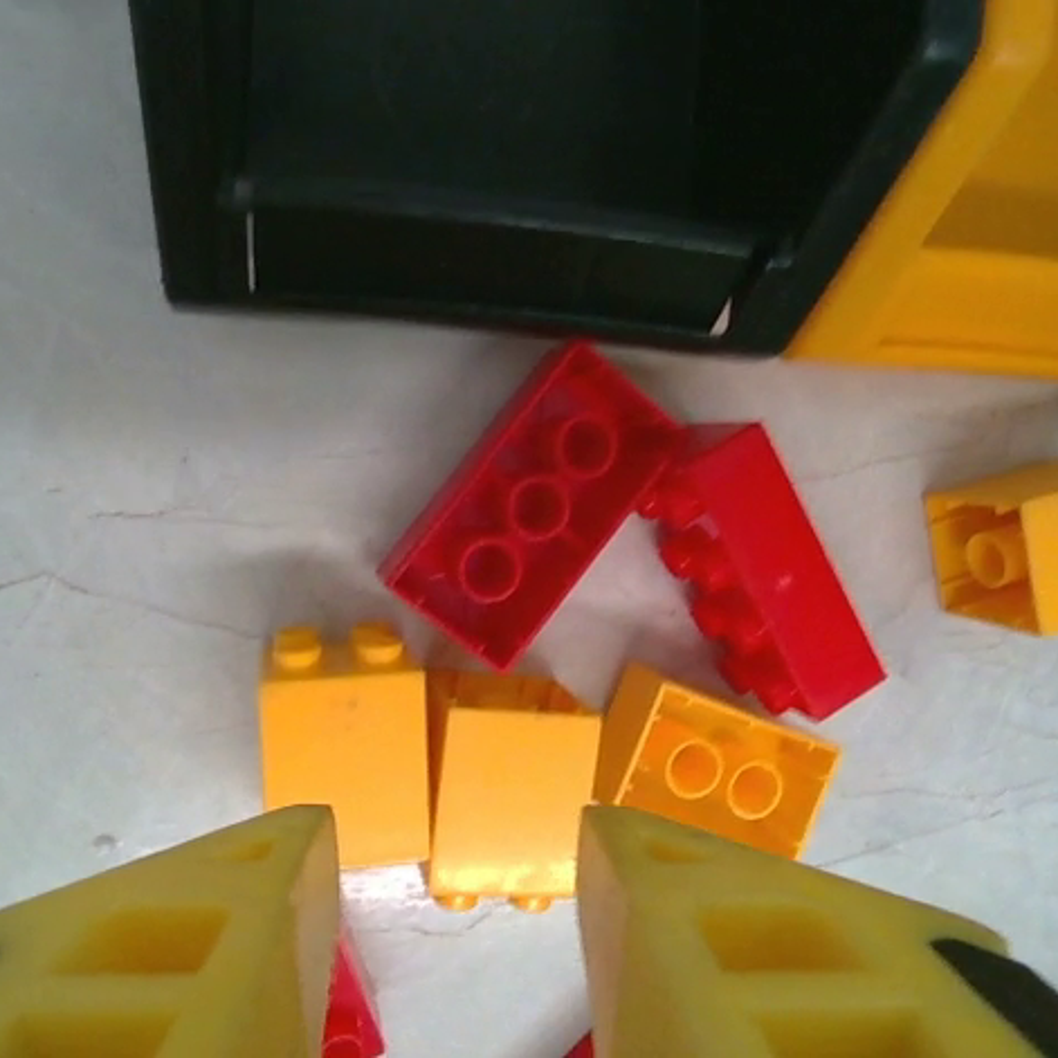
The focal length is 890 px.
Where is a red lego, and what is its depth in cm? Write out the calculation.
Location: (571, 452)
Endpoints: (438, 624), (628, 381)
Size in pixels = sqrt((628 - 438)^2 + (624 - 381)^2) = 308 px
Physical size: about 6.3 cm
Depth = focal length * physical size / size in pixels = 890 * 6.3 / 308 = 18.2 cm
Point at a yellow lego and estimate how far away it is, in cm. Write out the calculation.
Location: (342, 708)
Endpoints: (340, 646), (348, 866)
Size in pixels = sqrt((348 - 340)^2 + (866 - 646)^2) = 220 px
Physical size: about 4.2 cm
Depth = focal length * physical size / size in pixels = 890 * 4.2 / 220 = 17.0 cm
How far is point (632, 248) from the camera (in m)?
0.157
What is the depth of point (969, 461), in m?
0.223
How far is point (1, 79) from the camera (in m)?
0.175
